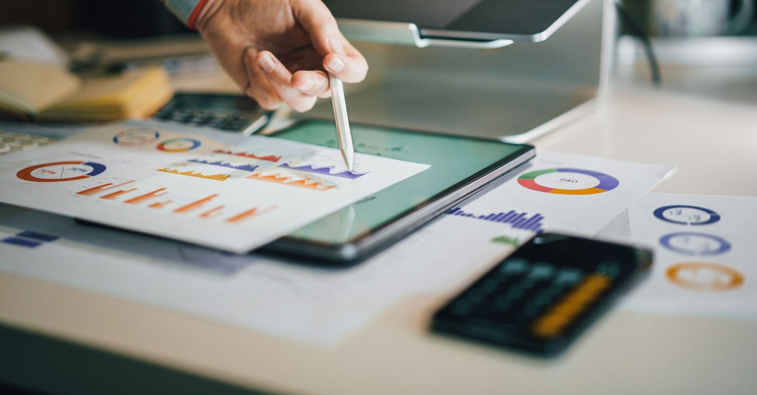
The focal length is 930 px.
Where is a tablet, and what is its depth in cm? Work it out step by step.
Pixel: (403, 195)
Edge pixels: (267, 245), (528, 145)
Apparent size = sqrt((528 - 267)^2 + (245 - 145)^2) = 280 px
Physical size: about 19.5 cm
Depth = focal length * physical size / apparent size = 930 * 19.5 / 280 = 64.8 cm
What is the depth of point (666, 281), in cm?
53.8
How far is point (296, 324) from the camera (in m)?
0.507
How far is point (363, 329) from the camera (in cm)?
50.7
